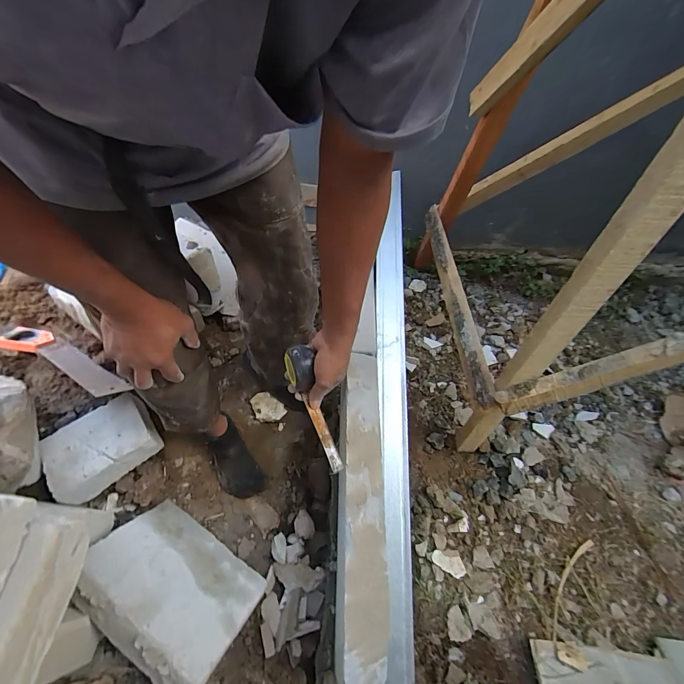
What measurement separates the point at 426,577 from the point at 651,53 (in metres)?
1.260

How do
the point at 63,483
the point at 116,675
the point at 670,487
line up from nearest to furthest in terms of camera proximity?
the point at 116,675 → the point at 63,483 → the point at 670,487

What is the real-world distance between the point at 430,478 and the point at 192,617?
1.912 feet

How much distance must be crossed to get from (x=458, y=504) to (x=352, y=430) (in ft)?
1.214

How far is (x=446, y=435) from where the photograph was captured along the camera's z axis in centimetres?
95.5

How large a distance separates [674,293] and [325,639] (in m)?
1.633

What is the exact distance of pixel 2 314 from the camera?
1.091 metres

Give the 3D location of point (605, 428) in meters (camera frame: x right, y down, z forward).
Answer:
(0.760, 0.249, 0.995)

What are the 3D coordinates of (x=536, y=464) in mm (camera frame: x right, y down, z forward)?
(524, 330, 929)

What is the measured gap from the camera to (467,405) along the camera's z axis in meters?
1.002

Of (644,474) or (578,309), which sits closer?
(578,309)

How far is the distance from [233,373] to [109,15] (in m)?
0.884

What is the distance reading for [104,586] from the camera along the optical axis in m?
0.565

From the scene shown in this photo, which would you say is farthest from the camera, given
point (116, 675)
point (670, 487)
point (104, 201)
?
point (670, 487)

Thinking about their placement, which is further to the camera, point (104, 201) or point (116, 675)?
point (116, 675)

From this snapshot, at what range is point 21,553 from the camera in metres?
0.373

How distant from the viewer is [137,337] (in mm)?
432

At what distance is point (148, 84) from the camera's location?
23.9 centimetres

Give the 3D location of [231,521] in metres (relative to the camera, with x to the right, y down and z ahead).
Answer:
(-0.258, 0.421, 0.807)

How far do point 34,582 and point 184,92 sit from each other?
0.498 m

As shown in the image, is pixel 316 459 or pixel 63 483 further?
pixel 316 459

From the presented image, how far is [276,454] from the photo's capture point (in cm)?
91.1

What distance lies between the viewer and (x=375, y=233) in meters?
0.433
